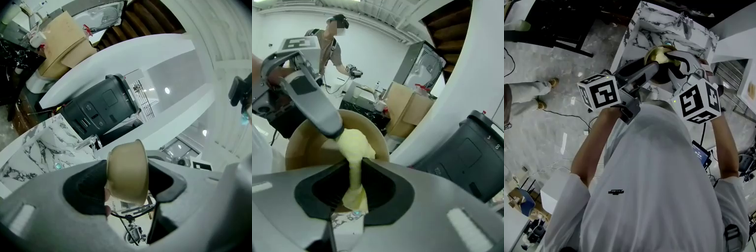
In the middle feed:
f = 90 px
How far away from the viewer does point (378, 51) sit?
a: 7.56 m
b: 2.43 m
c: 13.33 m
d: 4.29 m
b
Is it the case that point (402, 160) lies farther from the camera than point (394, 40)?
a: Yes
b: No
b
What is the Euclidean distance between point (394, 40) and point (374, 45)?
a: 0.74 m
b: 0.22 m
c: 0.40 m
a
